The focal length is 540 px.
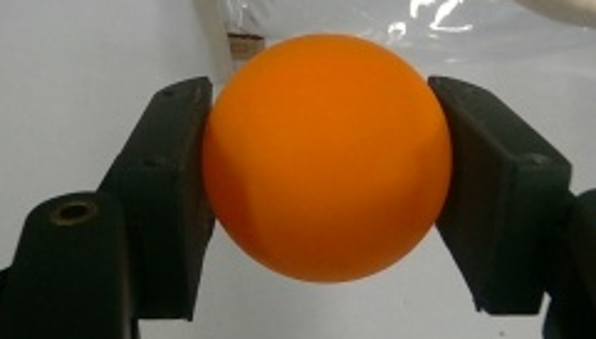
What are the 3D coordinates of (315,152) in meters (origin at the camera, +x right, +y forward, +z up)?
(0.003, 0.086, 0.003)

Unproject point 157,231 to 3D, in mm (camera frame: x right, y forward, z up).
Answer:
(-21, 78, -9)

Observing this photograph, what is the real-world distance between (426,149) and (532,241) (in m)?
0.02

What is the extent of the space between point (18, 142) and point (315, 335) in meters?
0.21

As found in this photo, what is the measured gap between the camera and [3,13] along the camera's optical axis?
1.041 ft

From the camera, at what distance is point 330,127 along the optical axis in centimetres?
8.7

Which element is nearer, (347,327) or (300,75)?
(300,75)

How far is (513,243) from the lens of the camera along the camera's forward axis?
8.1 centimetres

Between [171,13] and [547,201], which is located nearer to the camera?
[547,201]

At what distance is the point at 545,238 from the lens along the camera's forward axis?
0.08m

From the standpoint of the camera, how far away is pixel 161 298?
0.271 feet

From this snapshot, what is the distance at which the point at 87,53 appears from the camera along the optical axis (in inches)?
12.29

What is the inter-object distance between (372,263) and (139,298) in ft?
0.12

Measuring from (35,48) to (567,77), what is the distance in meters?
0.30

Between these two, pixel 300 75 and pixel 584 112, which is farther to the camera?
pixel 584 112

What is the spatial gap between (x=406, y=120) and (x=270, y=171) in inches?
0.95

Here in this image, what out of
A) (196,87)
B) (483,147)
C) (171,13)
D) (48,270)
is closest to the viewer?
(48,270)

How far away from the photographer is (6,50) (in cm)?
31.7

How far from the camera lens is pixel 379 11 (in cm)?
29.6

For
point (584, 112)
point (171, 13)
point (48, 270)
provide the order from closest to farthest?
point (48, 270) < point (584, 112) < point (171, 13)

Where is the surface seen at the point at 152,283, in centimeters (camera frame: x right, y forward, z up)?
(-2.2, 8.2, -1.7)

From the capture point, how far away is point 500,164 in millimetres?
79
